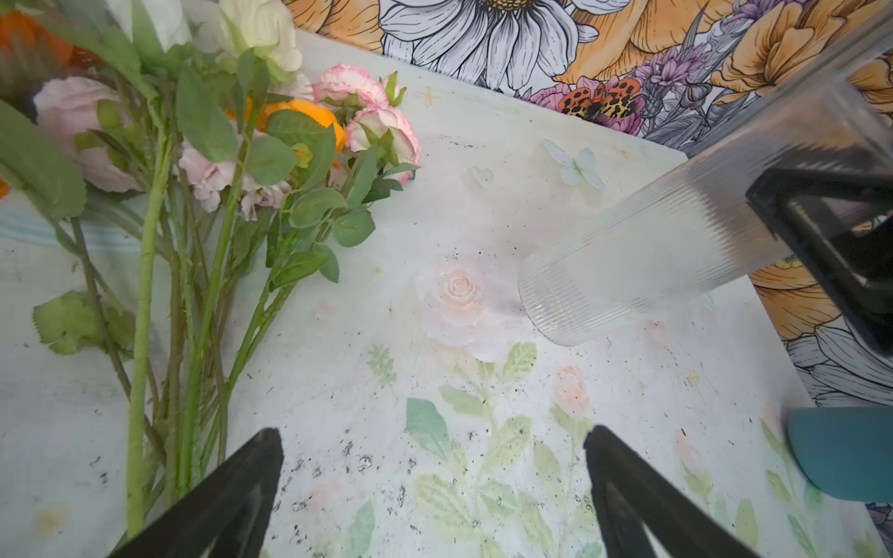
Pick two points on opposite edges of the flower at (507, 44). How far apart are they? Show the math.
Real size ≈ 29.6 cm
Endpoints: (382, 44), (577, 44)
Size in the image = 577 − 382 = 195 px
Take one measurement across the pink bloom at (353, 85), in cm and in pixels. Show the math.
Real size ≈ 6.5 cm
Endpoints: (317, 82), (383, 88)
Size in the image = √((383 − 317)² + (88 − 82)²) = 66 px
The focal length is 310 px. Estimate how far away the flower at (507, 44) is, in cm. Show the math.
Depth = focal length × real size / size in the image = 310 × 29.6 / 195 = 47.1 cm
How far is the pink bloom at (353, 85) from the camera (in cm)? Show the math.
Depth = focal length × real size / size in the image = 310 × 6.5 / 66 = 30.5 cm
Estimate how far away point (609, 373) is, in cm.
35.4
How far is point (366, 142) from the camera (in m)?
0.322
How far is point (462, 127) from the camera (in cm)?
43.8
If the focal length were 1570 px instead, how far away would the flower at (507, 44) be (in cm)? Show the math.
Depth = focal length × real size / size in the image = 1570 × 29.6 / 195 = 238.3 cm
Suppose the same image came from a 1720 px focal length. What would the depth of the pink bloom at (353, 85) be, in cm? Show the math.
Depth = focal length × real size / size in the image = 1720 × 6.5 / 66 = 169.4 cm
